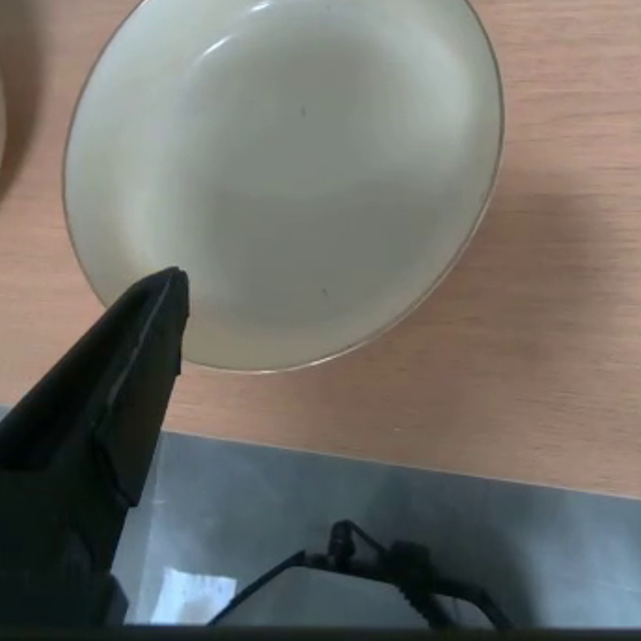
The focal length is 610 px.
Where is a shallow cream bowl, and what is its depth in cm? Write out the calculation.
Location: (284, 166)
Edge pixels: (64, 171), (496, 171)
Size in pixels = 496 - 64 = 432 px
Physical size ≈ 13.5 cm
Depth = focal length × physical size / size in pixels = 610 × 13.5 / 432 = 19.1 cm
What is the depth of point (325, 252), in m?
0.197
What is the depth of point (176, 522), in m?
1.037
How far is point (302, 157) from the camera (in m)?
0.205
